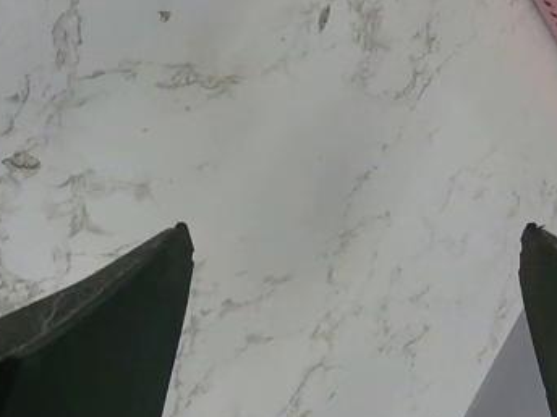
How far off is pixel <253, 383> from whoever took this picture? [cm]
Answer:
35.3 cm
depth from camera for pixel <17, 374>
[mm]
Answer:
81 mm
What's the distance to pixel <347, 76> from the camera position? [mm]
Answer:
325 mm
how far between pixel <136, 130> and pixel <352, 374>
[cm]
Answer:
20.3 cm
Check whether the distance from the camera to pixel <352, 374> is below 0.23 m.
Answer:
no
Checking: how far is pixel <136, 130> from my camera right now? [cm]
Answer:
27.9 cm
